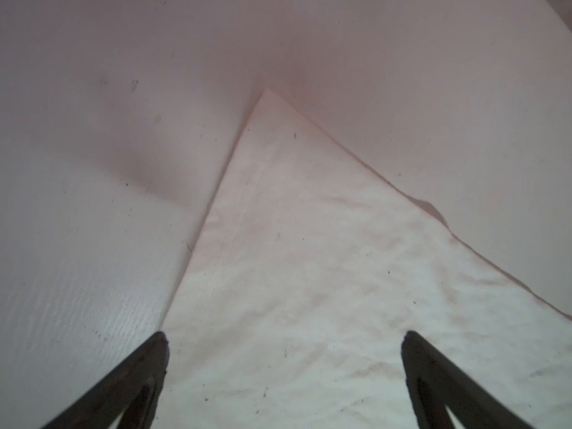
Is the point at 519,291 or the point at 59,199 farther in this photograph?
the point at 519,291

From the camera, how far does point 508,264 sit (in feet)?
0.665

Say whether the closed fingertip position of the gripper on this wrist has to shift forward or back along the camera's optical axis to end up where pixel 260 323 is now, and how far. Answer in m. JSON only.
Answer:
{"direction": "forward", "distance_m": 0.068}

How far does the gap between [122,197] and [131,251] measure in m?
0.029

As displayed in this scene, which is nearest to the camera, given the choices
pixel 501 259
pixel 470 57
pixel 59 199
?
pixel 59 199

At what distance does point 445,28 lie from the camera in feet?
0.499

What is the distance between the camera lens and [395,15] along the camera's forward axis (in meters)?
0.144

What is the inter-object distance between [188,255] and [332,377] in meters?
0.138

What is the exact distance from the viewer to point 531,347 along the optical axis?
0.749 ft

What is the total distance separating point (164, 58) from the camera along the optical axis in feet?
0.401

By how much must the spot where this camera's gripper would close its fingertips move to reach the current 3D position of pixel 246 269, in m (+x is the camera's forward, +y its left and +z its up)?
(0.059, 0.024, 0.017)

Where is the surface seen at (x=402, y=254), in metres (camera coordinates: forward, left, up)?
(0.177, -0.085, -0.027)

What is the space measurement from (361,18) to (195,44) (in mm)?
96

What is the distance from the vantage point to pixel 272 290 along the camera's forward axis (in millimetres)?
160

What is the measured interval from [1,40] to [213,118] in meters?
0.097

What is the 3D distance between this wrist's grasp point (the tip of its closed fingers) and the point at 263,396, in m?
0.109

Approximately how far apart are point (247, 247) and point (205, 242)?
0.085 ft

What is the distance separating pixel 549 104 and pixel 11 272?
364 mm

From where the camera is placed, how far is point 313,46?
0.449 feet

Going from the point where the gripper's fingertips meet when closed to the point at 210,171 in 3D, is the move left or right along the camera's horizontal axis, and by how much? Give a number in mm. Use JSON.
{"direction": "left", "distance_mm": 42}

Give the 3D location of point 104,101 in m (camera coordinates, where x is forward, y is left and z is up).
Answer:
(0.120, 0.092, 0.054)

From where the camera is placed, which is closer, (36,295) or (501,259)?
(36,295)

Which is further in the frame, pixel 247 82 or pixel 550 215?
pixel 550 215

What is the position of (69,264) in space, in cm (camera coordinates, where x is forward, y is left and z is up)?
(13.1, 11.9, -2.6)

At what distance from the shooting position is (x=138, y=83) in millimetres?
122

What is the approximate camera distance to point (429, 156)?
167 millimetres

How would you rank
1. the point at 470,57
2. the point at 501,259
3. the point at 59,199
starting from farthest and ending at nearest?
the point at 501,259 > the point at 470,57 > the point at 59,199
